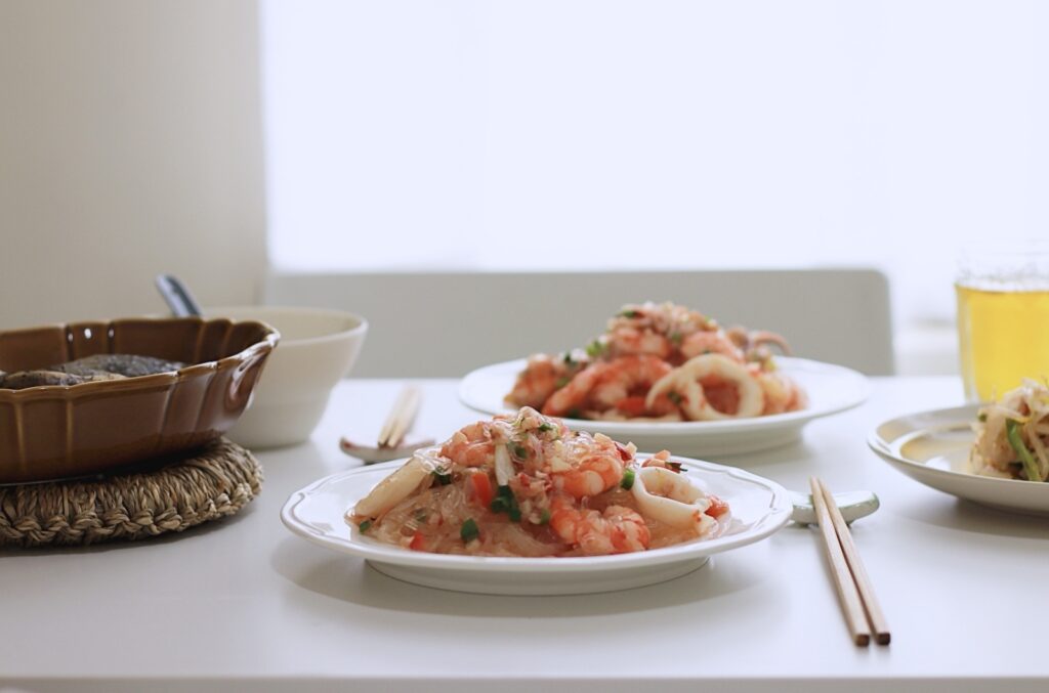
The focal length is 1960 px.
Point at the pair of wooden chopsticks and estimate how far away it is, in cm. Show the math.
Position in the image: (848, 571)
Edges: (813, 477), (878, 643)
Apparent size = √((878 - 813)² + (643 - 477)²) = 178 px
True size ≈ 8.0 cm
Distance = focal length × true size / apparent size = 1960 × 8.0 / 178 = 88.1 cm
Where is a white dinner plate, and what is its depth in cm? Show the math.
Position in the image: (536, 572)
Edges: (293, 530), (788, 518)
Apparent size = √((788 - 293)² + (530 - 518)²) = 495 px
True size ≈ 22.5 cm
Distance = focal length × true size / apparent size = 1960 × 22.5 / 495 = 89.1 cm
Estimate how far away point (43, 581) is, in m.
0.926
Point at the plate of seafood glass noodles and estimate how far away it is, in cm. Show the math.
Position in the image: (537, 513)
Edges: (281, 513), (789, 509)
Apparent size = √((789 - 281)² + (513 - 509)²) = 508 px
True size ≈ 23.4 cm
Distance = focal length × true size / apparent size = 1960 × 23.4 / 508 = 90.3 cm
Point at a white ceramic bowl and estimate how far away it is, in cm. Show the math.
Position in the image: (296, 372)
Edges: (258, 446), (325, 310)
Apparent size = √((325 - 258)² + (446 - 310)²) = 152 px
True size ≈ 9.3 cm
Distance = focal length × true size / apparent size = 1960 × 9.3 / 152 = 119.9 cm
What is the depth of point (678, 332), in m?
1.249
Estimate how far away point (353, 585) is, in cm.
90.5
